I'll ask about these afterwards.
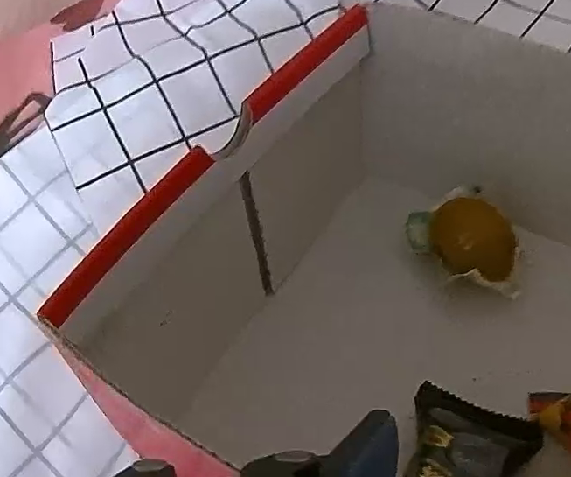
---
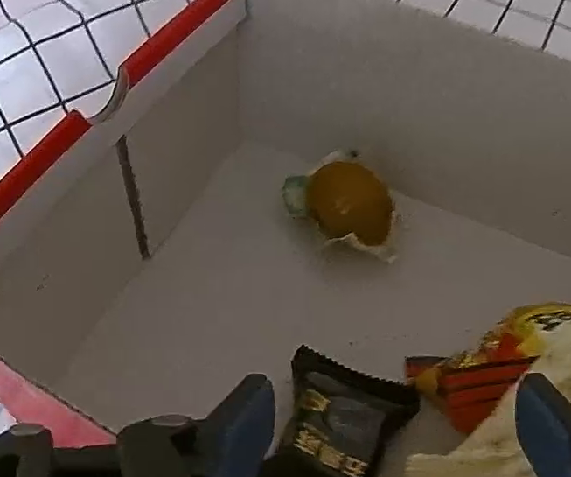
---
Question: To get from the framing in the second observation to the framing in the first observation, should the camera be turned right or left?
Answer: left

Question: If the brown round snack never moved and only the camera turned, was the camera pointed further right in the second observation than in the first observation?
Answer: yes

